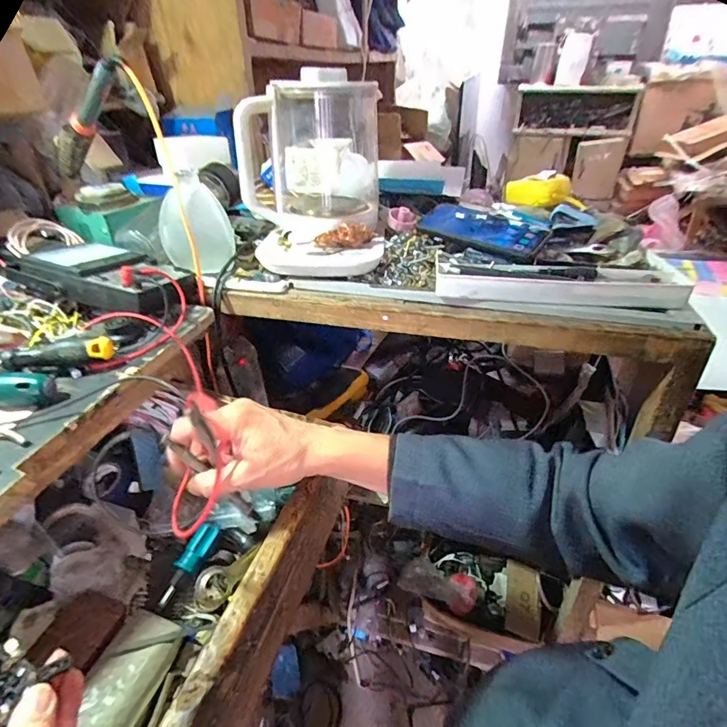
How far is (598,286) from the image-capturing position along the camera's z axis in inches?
18.61

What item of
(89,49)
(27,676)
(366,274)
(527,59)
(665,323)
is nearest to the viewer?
(27,676)

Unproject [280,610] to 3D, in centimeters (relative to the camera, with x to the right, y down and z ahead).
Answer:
(-18.3, 54.6, 96.6)

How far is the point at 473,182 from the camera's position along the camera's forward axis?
2192 millimetres

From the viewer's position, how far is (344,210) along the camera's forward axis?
1.999ft

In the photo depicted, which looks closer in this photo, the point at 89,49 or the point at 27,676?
the point at 27,676

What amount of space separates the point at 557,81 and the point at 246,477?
9.195 ft

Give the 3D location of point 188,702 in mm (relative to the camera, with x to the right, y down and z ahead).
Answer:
(-118, 228, 293)

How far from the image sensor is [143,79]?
2.863 feet

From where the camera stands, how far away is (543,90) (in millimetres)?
2365

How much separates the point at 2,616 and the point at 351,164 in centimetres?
67.4

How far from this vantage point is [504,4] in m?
1.859

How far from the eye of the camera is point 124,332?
0.491 m

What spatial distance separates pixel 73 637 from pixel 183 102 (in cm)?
103.8

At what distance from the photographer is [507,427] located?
76.3 centimetres

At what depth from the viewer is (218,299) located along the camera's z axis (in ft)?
1.883

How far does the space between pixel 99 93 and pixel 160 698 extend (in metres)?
0.633

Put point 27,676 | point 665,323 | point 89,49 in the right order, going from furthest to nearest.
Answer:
point 89,49 > point 665,323 > point 27,676

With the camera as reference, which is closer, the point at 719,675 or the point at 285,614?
the point at 719,675

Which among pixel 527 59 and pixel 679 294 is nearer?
pixel 679 294

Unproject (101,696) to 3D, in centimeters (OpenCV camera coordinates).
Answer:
(-20.6, 26.2, 34.3)

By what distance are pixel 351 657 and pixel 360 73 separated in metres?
1.590

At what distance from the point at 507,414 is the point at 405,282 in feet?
1.156
